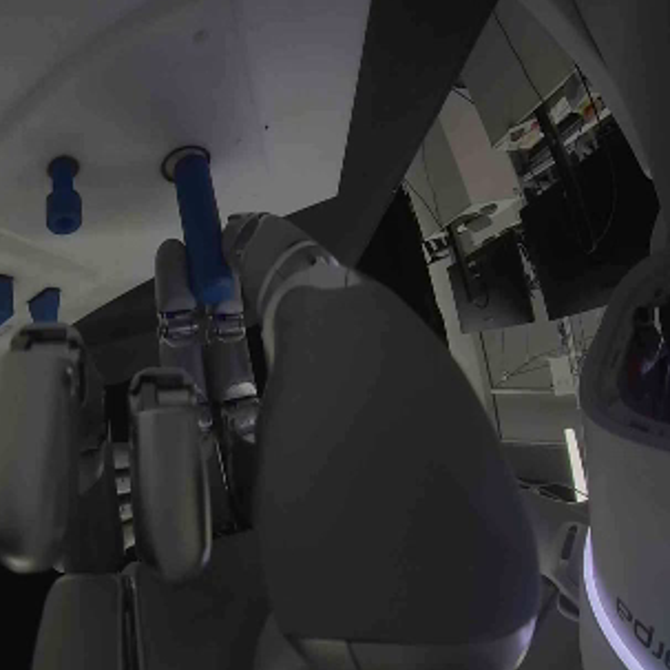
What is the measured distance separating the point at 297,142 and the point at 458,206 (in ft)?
4.616

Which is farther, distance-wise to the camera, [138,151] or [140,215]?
[140,215]

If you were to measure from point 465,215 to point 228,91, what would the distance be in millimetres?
1540

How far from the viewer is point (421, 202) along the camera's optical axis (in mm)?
1563

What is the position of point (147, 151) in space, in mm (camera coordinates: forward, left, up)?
(92, 71, 59)

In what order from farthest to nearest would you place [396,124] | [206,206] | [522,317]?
[522,317] → [396,124] → [206,206]

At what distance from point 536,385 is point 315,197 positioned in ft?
11.670

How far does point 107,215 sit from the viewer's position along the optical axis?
0.111 meters

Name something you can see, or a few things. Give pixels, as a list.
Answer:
- slim blue peg [197,226]

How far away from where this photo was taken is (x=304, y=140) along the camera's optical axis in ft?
0.482

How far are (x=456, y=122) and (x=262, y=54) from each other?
150.8 centimetres

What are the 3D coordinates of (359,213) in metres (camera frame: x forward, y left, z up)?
(0.291, -0.026, 0.097)

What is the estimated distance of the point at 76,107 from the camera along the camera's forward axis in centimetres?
5.8

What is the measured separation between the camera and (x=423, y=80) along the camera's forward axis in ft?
0.459

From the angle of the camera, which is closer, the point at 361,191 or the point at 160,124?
the point at 160,124

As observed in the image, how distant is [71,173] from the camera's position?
72 mm

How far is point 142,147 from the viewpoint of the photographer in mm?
89

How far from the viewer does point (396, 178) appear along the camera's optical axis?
0.248 m
